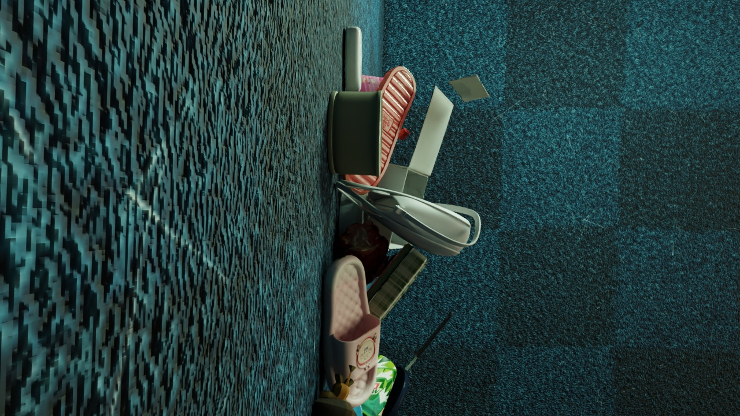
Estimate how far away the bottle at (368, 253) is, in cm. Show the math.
Opposite edges: (346, 229), (385, 266)
Real size across the view ≈ 9.3 cm
Size in the image = sqrt((385 - 346)^2 + (266 - 229)^2) = 54 px
Focal length ≈ 530 px
Distance from the camera = focal length * real size / size in the image = 530 * 9.3 / 54 = 91.3 cm
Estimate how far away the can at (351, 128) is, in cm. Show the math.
Opposite edges: (354, 91), (354, 174)
Real size across the view ≈ 12.4 cm
Size in the image = 174 - 91 = 83 px
Distance from the camera = focal length * real size / size in the image = 530 * 12.4 / 83 = 79.2 cm
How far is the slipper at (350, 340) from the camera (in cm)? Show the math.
Opposite edges: (352, 255), (352, 407)
Real size across the view ≈ 22.1 cm
Size in the image = 407 - 255 = 152 px
Distance from the camera = focal length * real size / size in the image = 530 * 22.1 / 152 = 77.1 cm
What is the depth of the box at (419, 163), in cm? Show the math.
Opposite edges: (367, 75), (398, 248)
Real size across the view ≈ 35.0 cm
Size in the image = sqrt((398 - 367)^2 + (248 - 75)^2) = 176 px
Distance from the camera = focal length * real size / size in the image = 530 * 35.0 / 176 = 105.4 cm
